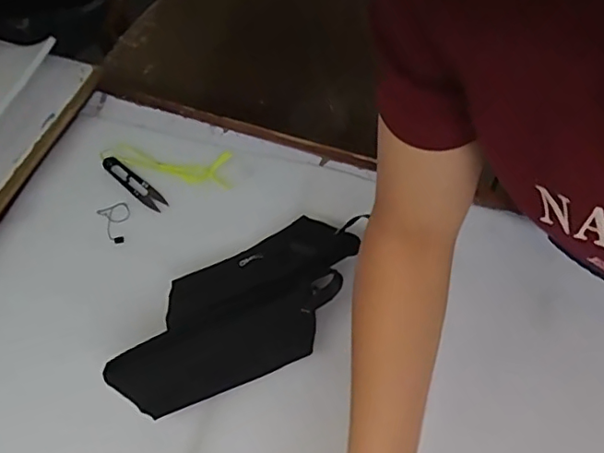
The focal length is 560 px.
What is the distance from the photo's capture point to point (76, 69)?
28.37 inches

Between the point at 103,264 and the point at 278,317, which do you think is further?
the point at 103,264

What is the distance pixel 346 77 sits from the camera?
1601 mm

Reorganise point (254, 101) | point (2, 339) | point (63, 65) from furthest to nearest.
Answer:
point (254, 101), point (63, 65), point (2, 339)

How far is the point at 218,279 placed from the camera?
0.56 metres

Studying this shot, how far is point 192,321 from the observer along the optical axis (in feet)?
1.65

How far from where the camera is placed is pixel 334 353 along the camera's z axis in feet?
1.79

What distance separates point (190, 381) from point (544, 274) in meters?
0.37

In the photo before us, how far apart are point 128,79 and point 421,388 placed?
903 mm

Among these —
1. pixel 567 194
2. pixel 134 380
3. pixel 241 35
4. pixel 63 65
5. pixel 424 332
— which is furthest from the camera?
pixel 241 35

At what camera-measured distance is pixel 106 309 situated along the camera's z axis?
631mm

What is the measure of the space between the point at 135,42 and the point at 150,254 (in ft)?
1.93

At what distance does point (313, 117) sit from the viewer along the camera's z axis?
5.120 feet

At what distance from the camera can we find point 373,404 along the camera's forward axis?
394 millimetres

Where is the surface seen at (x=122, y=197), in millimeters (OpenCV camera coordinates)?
(-212, -34, 661)

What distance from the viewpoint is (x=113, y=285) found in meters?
0.63

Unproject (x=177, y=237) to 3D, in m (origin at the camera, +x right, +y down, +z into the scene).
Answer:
(-0.144, 0.013, 0.648)

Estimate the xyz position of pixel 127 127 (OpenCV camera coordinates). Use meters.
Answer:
(-0.226, -0.128, 0.724)

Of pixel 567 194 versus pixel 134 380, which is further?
pixel 134 380

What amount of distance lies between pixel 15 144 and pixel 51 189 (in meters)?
0.12

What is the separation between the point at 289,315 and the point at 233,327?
5.4 cm

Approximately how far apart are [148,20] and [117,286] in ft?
2.14

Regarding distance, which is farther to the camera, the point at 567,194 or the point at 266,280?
the point at 266,280
